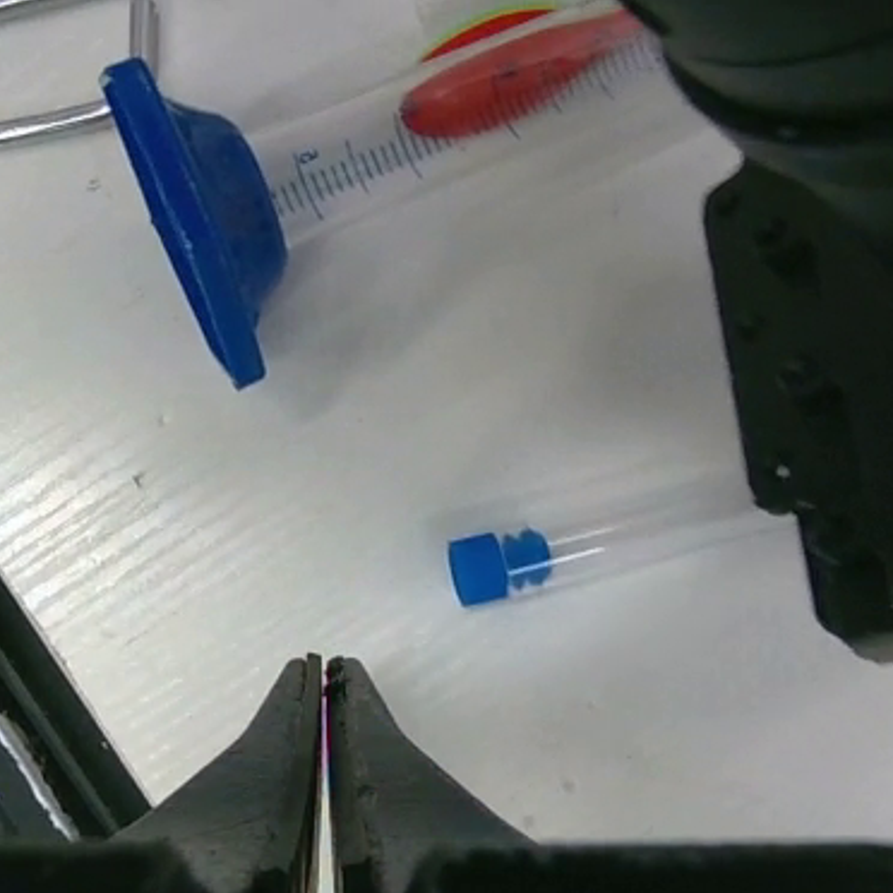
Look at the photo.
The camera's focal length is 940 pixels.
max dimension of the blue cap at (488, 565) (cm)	2
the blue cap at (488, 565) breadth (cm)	1
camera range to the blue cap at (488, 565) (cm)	17
